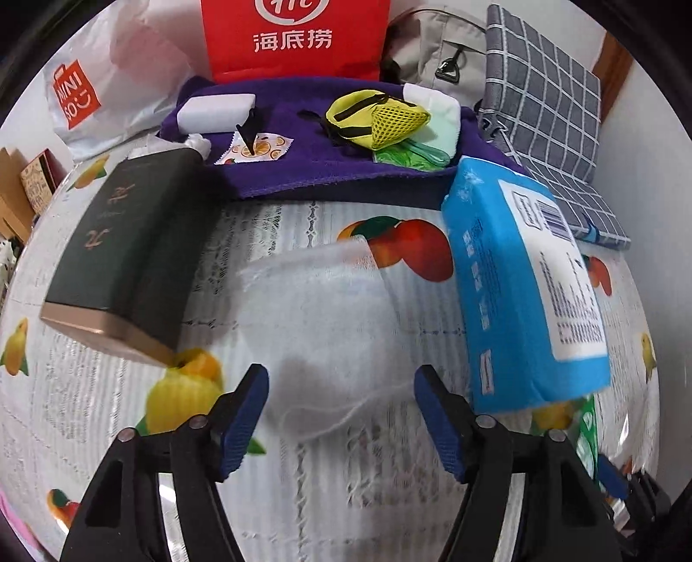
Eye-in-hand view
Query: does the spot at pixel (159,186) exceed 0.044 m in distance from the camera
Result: yes
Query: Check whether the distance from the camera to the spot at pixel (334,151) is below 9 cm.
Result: no
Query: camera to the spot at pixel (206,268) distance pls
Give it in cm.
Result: Looks like 15.8 cm.
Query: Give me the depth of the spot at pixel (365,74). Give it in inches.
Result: Its depth is about 9.8 in.
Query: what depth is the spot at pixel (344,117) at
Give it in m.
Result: About 0.214 m.
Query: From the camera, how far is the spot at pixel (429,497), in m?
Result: About 0.110 m from the camera.
